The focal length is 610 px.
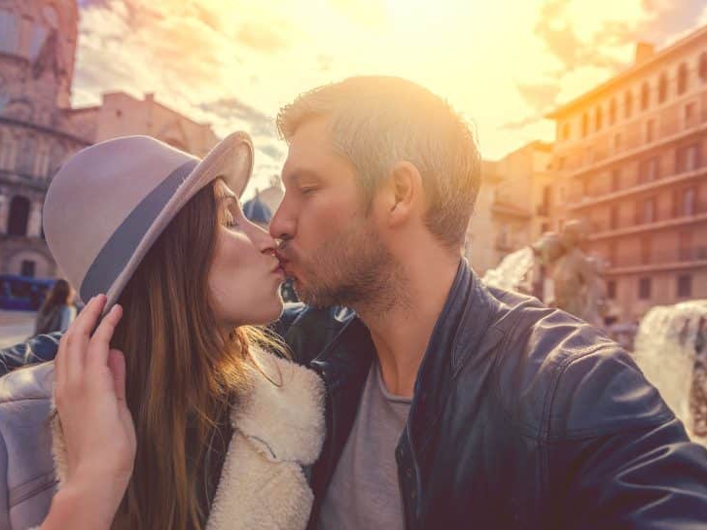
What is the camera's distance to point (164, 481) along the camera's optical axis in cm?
173

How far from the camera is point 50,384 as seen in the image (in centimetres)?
177

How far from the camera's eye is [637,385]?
4.89 feet

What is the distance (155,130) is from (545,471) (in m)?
45.6

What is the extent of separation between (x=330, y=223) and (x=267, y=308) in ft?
1.19

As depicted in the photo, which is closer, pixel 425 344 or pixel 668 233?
pixel 425 344

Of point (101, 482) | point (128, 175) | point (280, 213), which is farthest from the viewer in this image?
point (280, 213)

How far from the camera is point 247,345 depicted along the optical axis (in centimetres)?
224

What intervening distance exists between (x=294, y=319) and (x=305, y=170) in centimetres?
75

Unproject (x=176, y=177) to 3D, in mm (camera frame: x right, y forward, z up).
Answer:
(-531, 1826, 263)

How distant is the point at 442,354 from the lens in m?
1.85

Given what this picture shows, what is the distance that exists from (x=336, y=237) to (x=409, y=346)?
45 centimetres

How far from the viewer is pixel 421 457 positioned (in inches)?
67.6

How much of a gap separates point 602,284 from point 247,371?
7391mm

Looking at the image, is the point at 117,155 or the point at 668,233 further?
the point at 668,233

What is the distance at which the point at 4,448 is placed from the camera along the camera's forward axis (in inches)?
59.2

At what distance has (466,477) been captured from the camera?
1637 mm

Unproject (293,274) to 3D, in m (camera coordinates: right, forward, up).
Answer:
(-0.22, 2.21, -0.04)

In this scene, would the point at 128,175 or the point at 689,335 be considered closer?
the point at 128,175

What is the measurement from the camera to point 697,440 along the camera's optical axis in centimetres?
633

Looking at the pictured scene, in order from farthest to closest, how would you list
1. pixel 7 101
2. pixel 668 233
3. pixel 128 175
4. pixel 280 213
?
pixel 7 101 > pixel 668 233 > pixel 280 213 > pixel 128 175

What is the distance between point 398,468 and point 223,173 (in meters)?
1.09

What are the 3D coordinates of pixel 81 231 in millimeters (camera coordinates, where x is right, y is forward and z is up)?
(-790, 1760, 96)
